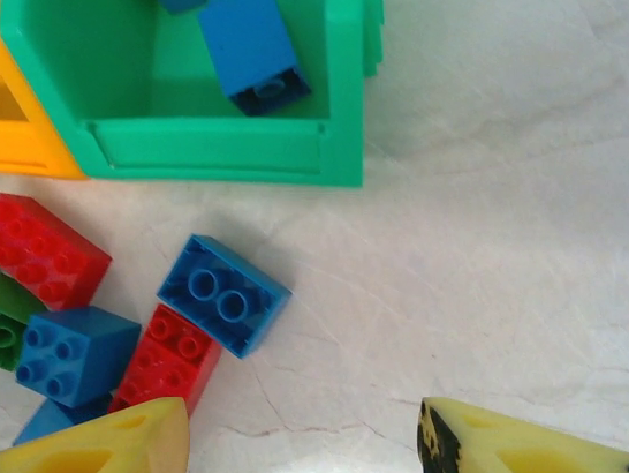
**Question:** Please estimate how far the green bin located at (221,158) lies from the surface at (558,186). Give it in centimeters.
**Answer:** They're about 13.3 centimeters apart.

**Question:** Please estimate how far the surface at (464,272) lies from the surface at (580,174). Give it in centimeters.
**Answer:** They're about 5.8 centimeters apart.

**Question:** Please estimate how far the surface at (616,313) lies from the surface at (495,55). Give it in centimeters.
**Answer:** They're about 11.3 centimeters apart.

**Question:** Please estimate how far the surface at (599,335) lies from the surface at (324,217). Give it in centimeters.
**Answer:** They're about 11.9 centimeters apart.

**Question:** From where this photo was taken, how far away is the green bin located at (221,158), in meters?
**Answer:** It's roughly 0.174 meters from the lens.

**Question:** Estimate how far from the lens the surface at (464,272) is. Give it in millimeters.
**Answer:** Depth: 189 millimeters.

